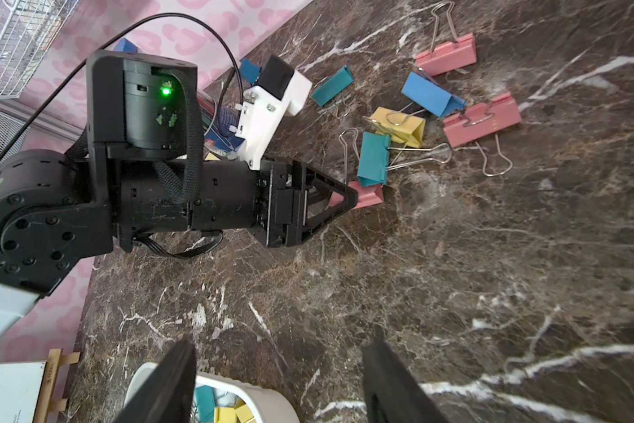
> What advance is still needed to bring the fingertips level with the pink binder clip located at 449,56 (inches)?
9.5
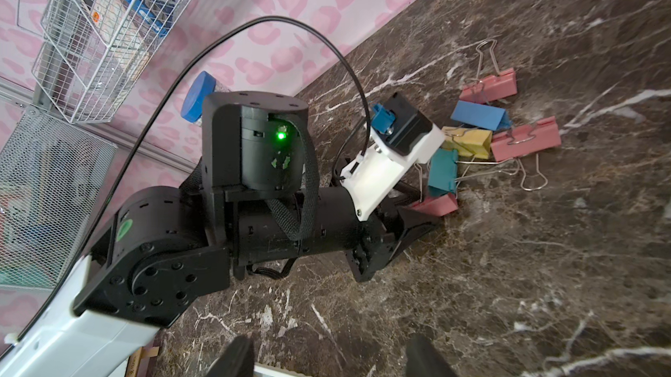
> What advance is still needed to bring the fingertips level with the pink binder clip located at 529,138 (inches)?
7.1
